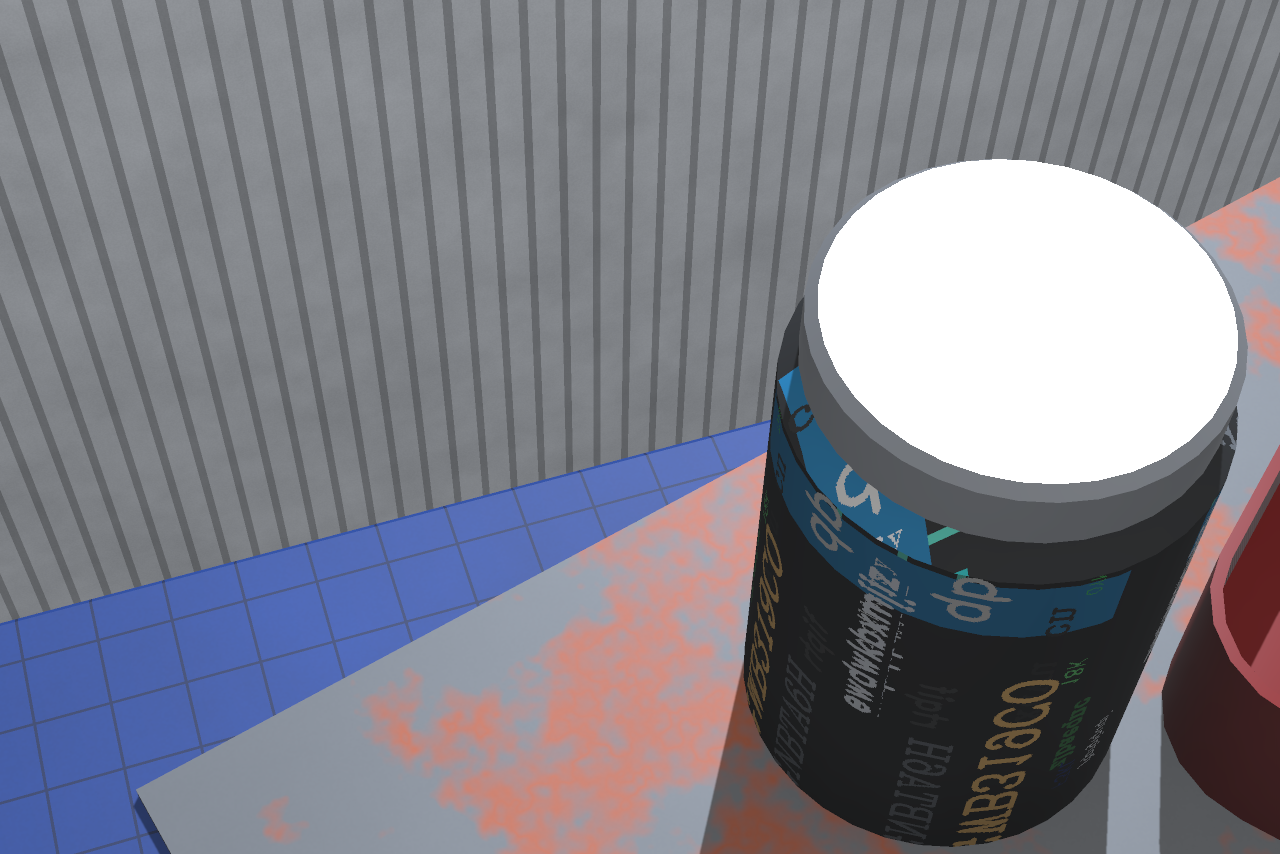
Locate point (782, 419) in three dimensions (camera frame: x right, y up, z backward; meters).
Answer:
(0.023, 0.001, -0.331)

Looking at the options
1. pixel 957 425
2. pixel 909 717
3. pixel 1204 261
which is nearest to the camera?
pixel 957 425

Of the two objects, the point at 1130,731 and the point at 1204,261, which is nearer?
the point at 1204,261

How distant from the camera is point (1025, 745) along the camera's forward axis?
0.359m

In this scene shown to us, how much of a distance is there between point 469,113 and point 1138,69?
342 millimetres

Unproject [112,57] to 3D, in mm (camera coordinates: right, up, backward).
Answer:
(-203, 142, -779)

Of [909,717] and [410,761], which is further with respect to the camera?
[410,761]

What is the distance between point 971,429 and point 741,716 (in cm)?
12.6

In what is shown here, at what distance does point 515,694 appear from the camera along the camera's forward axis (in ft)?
1.363

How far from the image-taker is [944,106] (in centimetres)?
96.4

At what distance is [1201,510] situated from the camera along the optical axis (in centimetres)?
32.1

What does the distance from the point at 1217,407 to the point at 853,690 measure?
0.278 feet

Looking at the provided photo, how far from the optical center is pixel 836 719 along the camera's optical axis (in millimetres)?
367

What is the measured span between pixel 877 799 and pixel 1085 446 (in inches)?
4.10

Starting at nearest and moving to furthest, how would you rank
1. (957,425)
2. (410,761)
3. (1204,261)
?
1. (957,425)
2. (1204,261)
3. (410,761)

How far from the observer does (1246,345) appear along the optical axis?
0.318 m

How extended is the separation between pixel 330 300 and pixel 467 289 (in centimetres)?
6.6

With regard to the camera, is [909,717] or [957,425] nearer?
[957,425]

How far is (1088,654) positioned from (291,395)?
0.685 m

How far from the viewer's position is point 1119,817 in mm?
401

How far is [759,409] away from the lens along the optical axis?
1116 mm

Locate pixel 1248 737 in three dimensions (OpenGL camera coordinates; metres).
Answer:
(0.115, -0.059, -0.382)

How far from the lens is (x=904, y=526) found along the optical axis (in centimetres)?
31.6
